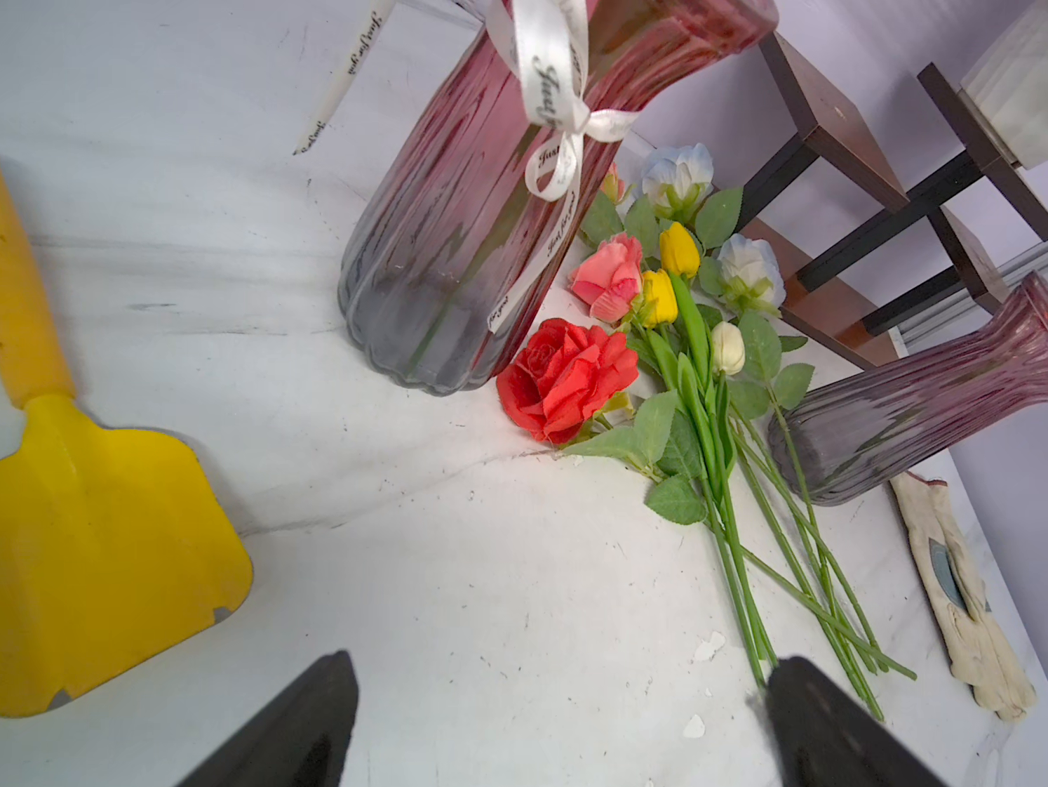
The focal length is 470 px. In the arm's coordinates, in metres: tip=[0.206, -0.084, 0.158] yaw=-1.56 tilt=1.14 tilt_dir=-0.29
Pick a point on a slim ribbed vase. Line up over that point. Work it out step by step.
Slim ribbed vase: pixel (868, 425)
Spot straight below the gripper: (379, 717)
Error right in the picture ~ 0.331 m
Error up in the picture ~ 0.197 m
Picture right, in the arm's axes = (cos(yaw), sin(yaw)) = (cos(-1.56), sin(-1.56)) = (0.011, -1.000)
Picture up, in the arm's axes = (-sin(yaw), cos(yaw)) = (1.000, 0.011)
Move = error right * picture right + error up * picture up = 0.331 * (0.011, -1.000) + 0.197 * (1.000, 0.011) = (0.201, -0.329) m
Goal = tip + move = (0.206, -0.084) + (0.201, -0.329) = (0.407, -0.413) m
Distance to move = sqrt(0.201**2 + (-0.329)**2) = 0.386 m
Lined up before moving (within 0.02 m)? 0.386 >= 0.02, so no
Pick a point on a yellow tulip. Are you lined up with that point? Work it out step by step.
Yellow tulip: pixel (680, 258)
Spot straight below the gripper: (379, 717)
Error right in the picture ~ 0.180 m
Error up in the picture ~ 0.330 m
Picture right, in the arm's axes = (cos(yaw), sin(yaw)) = (cos(-1.56), sin(-1.56)) = (0.011, -1.000)
Picture up, in the arm's axes = (-sin(yaw), cos(yaw)) = (1.000, 0.011)
Move = error right * picture right + error up * picture up = 0.180 * (0.011, -1.000) + 0.330 * (1.000, 0.011) = (0.332, -0.176) m
Goal = tip + move = (0.206, -0.084) + (0.332, -0.176) = (0.538, -0.260) m
Distance to move = sqrt(0.332**2 + (-0.176)**2) = 0.376 m
Lined up (within 0.02 m)? 0.376 >= 0.02, so no
